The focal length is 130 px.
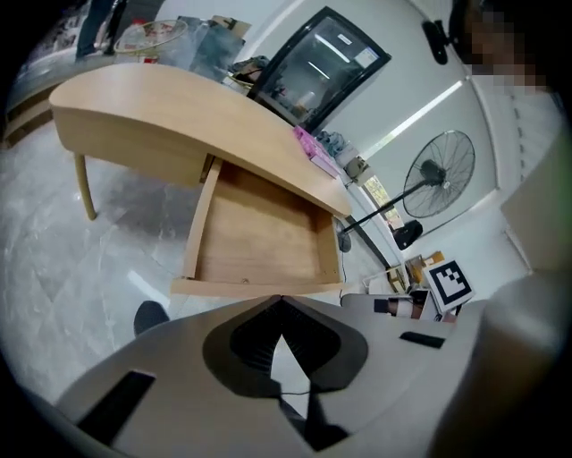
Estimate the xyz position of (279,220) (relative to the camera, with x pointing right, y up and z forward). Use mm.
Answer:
(-10, 20, 343)

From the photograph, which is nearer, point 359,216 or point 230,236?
point 230,236

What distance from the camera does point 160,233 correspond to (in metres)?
0.412

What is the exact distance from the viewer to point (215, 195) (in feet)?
0.840

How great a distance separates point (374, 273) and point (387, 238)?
56.1cm

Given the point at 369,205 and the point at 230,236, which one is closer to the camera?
the point at 230,236

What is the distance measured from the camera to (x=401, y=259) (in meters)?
1.801

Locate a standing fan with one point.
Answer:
(442, 165)

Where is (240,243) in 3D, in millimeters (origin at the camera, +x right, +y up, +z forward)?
(-83, -30, 256)

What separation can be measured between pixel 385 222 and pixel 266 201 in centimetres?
205.7

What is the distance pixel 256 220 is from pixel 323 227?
21.5 centimetres

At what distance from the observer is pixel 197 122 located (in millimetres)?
164

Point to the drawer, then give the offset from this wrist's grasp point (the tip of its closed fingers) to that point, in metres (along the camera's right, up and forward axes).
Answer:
(260, 237), offset (-0.057, 0.033, 0.180)

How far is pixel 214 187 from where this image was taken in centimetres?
26.1

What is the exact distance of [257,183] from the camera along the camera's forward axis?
342 mm

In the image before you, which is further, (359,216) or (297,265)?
(359,216)

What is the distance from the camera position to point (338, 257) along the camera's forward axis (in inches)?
13.53

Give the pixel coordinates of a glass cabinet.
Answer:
[317,67]

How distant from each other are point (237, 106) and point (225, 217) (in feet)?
1.123

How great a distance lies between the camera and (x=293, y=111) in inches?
21.81
